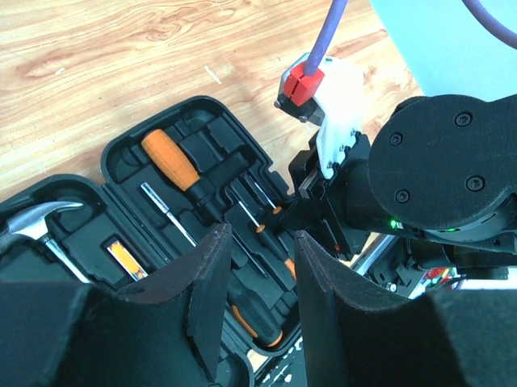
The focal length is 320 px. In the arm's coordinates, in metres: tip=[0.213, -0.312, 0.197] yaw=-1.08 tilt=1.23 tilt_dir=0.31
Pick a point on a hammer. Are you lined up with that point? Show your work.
Hammer: pixel (27, 223)
Where the gripper would land if it went straight down: (176, 266)
Error right in the image: about -0.122 m
Error up in the image: about 0.021 m
Image right, in the arm's axes = (cos(yaw), sin(yaw)) = (cos(-1.08), sin(-1.08)) = (0.471, -0.882)
Image up, in the arm's axes = (-sin(yaw), cos(yaw)) = (0.882, 0.471)
Move = error right * image right + error up * image up = -0.122 * (0.471, -0.882) + 0.021 * (0.882, 0.471) = (-0.039, 0.117) m
Target = tip + move = (0.213, -0.312) + (-0.039, 0.117) = (0.174, -0.195) m
Distance to move = sqrt((-0.039)^2 + 0.117^2) = 0.123 m
Lined up (within 0.02 m)? 0.123 >= 0.02, so no
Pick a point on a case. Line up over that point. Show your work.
Case: pixel (229, 159)
Where the gripper would land if it went straight down: (176, 266)
Error right in the image: about 0.041 m
Error up in the image: about 0.117 m
Image right, in the arm's axes = (cos(yaw), sin(yaw)) = (cos(-1.08), sin(-1.08)) = (0.471, -0.882)
Image up, in the arm's axes = (-sin(yaw), cos(yaw)) = (0.882, 0.471)
Move = error right * image right + error up * image up = 0.041 * (0.471, -0.882) + 0.117 * (0.882, 0.471) = (0.123, 0.019) m
Target = tip + move = (0.213, -0.312) + (0.123, 0.019) = (0.336, -0.293) m
Distance to move = sqrt(0.123^2 + 0.019^2) = 0.124 m
Lined up before moving (within 0.02 m)? 0.124 >= 0.02, so no
